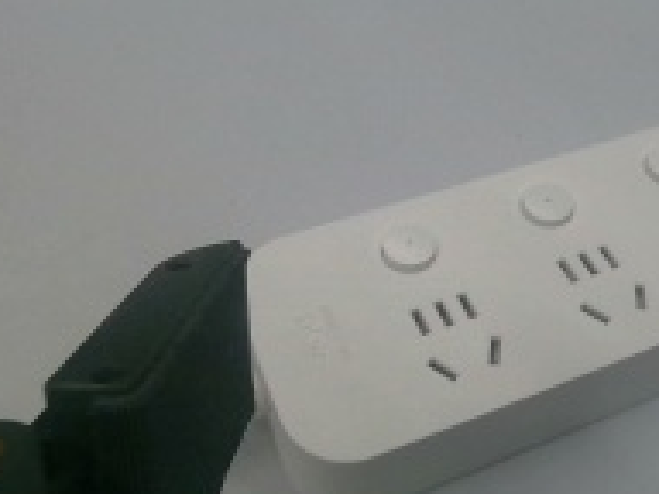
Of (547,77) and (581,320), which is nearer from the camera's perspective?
(581,320)

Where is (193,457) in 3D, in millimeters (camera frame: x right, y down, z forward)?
(-14, 22, 80)

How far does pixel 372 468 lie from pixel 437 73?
0.175 metres

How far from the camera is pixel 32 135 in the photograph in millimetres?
276

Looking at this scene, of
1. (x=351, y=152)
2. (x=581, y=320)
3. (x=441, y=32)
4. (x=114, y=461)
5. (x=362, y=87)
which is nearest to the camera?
(x=114, y=461)

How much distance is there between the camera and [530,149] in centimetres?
26.2

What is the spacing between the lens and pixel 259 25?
1.031ft

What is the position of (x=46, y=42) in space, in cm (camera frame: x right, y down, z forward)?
(-11.3, -8.2, 31.0)

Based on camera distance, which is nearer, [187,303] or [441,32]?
[187,303]

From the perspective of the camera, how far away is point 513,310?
18.2 centimetres

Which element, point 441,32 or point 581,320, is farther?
point 441,32

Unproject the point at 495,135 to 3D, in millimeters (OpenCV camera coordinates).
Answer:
(61, -41, 268)

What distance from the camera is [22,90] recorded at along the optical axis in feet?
0.959

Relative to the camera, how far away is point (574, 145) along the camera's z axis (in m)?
0.263

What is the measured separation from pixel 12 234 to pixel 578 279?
175 mm

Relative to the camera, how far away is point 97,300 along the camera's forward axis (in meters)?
0.229

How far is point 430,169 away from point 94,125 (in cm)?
12.3

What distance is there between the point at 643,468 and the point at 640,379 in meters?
0.024

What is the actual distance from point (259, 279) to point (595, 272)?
86mm

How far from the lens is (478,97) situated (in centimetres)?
28.1

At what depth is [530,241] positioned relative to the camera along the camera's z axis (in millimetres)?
195

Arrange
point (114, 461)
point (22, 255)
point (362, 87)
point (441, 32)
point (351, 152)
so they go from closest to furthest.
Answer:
point (114, 461)
point (22, 255)
point (351, 152)
point (362, 87)
point (441, 32)

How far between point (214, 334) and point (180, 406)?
0.038ft
